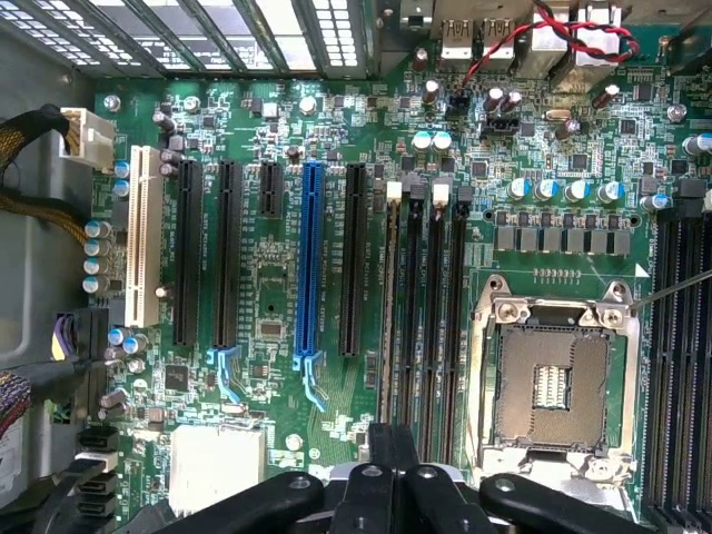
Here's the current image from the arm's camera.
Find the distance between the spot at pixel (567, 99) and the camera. I'd say 0.203 meters.
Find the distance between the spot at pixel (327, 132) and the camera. I'd say 0.213 meters.
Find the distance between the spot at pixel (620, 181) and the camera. I'd say 0.202 meters.
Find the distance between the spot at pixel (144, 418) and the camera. I'd say 0.222 meters.
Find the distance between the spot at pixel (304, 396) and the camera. I'd say 0.216 meters.
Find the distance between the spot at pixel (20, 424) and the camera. I'd say 0.199 meters.
